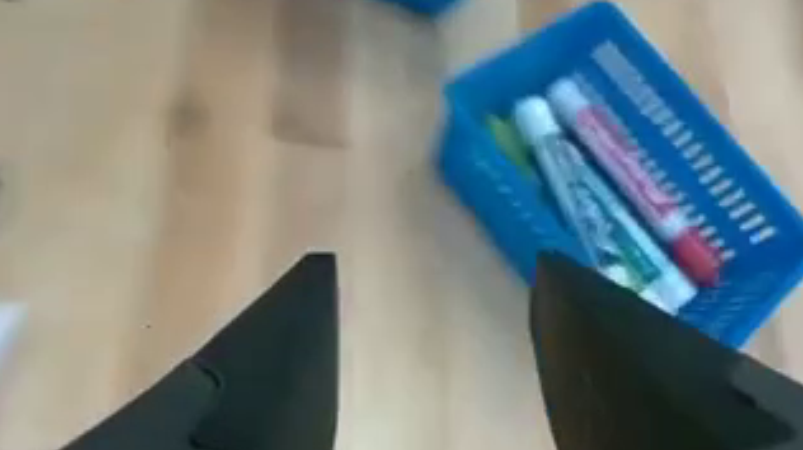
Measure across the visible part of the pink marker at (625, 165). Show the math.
True span ≈ 12.0 cm
Endpoints: (559, 82), (718, 281)
Apparent span = sqrt((718 - 559)^2 + (281 - 82)^2) = 255 px
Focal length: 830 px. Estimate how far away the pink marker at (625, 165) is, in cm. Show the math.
Depth = focal length * true span / apparent span = 830 * 12.0 / 255 = 39.1 cm
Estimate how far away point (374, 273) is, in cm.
35.5
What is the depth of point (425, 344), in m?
0.347
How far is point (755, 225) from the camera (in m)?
0.378
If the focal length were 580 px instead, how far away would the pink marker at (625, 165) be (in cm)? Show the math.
Depth = focal length * true span / apparent span = 580 * 12.0 / 255 = 27.3 cm
